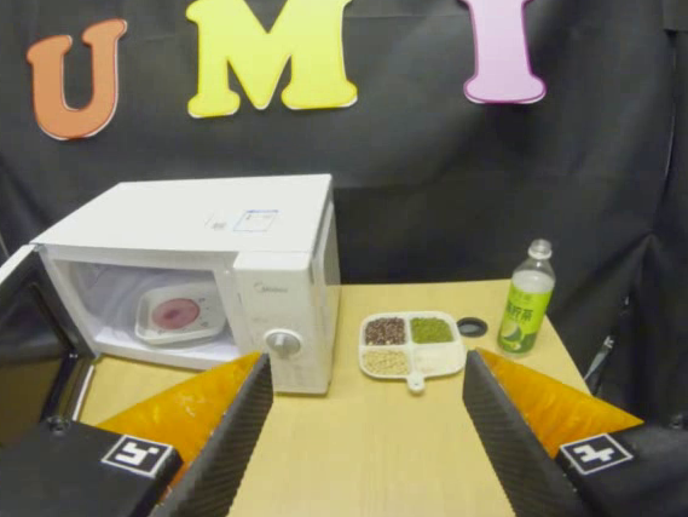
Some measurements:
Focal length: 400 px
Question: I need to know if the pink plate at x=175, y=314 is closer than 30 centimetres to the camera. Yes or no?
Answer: no

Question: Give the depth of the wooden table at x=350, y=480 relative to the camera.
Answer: Its depth is about 38.1 centimetres.

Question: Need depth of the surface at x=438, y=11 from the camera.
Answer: 60.6 centimetres, roughly.

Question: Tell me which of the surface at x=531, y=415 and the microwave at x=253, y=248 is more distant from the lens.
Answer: The microwave at x=253, y=248.

